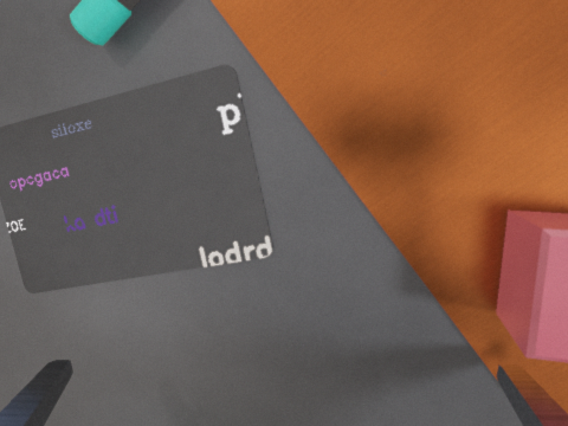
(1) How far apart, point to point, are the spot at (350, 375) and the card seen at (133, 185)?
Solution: 8.4 centimetres
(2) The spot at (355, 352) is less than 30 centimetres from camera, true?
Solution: Yes
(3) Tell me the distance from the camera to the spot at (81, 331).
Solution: 14.4 centimetres
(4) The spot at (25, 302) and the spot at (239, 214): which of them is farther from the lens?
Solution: The spot at (25, 302)
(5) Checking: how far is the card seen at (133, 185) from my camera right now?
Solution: 13.1 centimetres
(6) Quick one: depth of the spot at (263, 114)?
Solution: 12.1 centimetres
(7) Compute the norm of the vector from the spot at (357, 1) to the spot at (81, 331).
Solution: 12.8 centimetres
